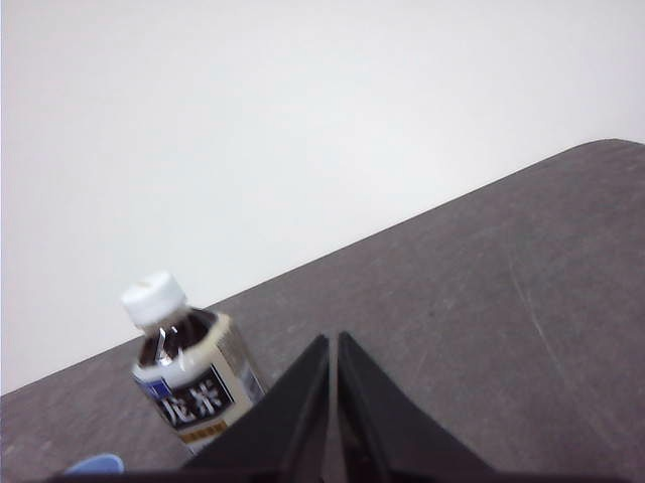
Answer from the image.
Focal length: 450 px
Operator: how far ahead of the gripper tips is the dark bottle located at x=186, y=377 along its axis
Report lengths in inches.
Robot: 3.3 in
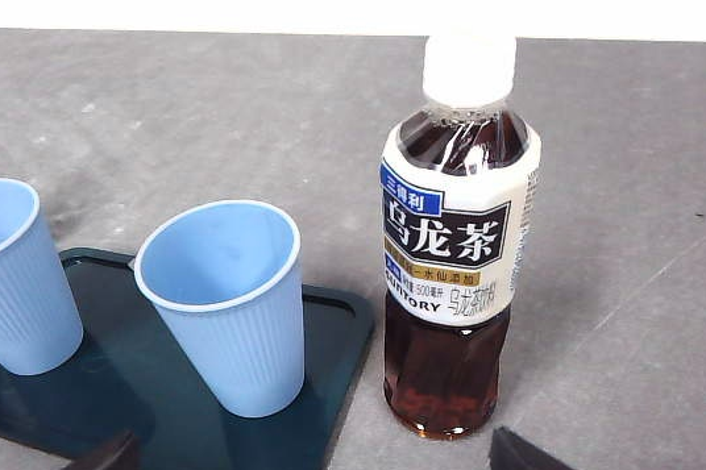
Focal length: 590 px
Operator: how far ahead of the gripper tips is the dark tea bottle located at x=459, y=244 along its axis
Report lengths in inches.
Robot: 4.4 in
